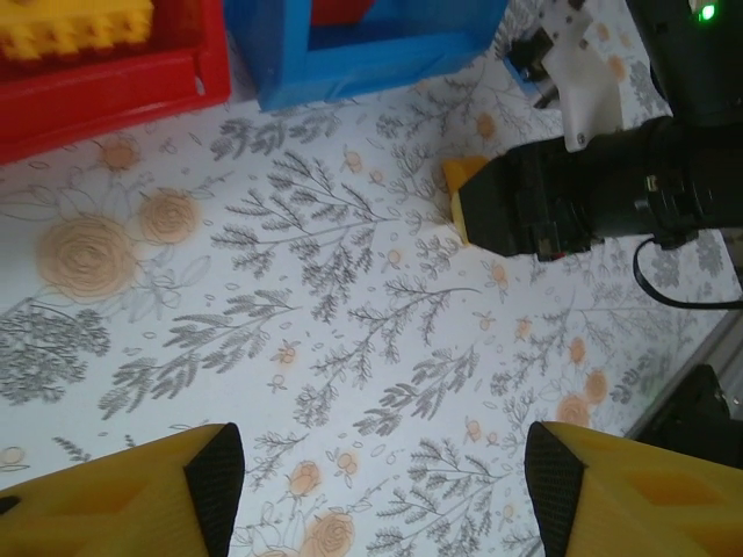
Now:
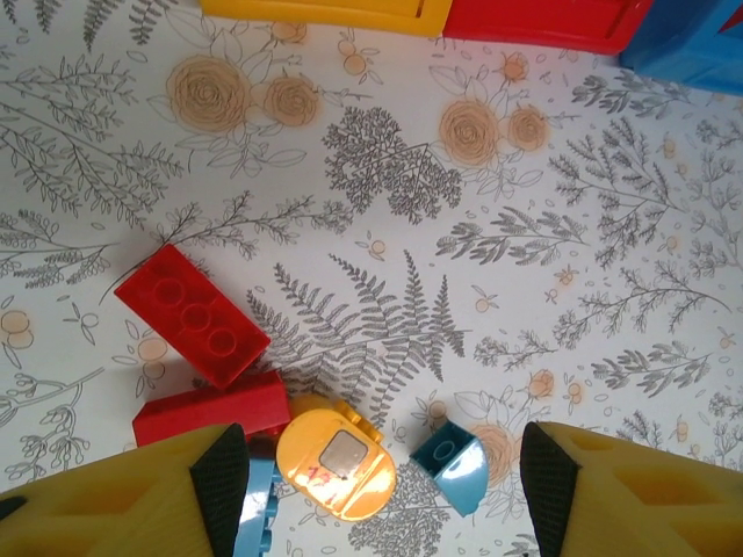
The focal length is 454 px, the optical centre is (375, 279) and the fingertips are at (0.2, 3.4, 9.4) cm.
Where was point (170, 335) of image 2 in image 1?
out of view
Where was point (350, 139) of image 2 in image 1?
out of view
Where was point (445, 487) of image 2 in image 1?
out of view
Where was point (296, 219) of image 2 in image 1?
out of view
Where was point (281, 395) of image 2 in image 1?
out of view
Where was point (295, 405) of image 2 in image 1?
out of view
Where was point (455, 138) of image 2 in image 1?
[70, 273]
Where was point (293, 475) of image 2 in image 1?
out of view
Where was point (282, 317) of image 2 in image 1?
out of view
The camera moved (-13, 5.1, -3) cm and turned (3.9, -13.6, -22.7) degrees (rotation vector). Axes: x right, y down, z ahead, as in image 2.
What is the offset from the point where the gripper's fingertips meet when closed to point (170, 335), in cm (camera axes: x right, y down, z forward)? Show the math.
Match in image 1: out of view, so can't triangulate
Estimated depth ≈ 19.8 cm
Right of the camera = (x - centre x) × depth / focal length = (170 - 375) × 19.8 / 454 = -8.9 cm
Down from the camera = (y - centre y) × depth / focal length = (335 - 279) × 19.8 / 454 = 2.4 cm
Offset = (right, down, depth) - fingertips = (-8.9, 2.4, 19.8) - (0.2, 3.4, 9.4) = (-9.1, -1.0, 10.4) cm
If I closed now, would that point be between the fingertips? no
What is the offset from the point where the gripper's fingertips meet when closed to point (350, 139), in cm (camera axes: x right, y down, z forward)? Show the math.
Match in image 1: out of view, so can't triangulate
Estimated depth ≈ 24.9 cm
Right of the camera = (x - centre x) × depth / focal length = (350 - 375) × 24.9 / 454 = -1.4 cm
Down from the camera = (y - centre y) × depth / focal length = (139 - 279) × 24.9 / 454 = -7.7 cm
Offset = (right, down, depth) - fingertips = (-1.4, -7.7, 24.9) - (0.2, 3.4, 9.4) = (-1.6, -11.1, 15.5) cm
If I closed now, would that point be between the fingertips? no
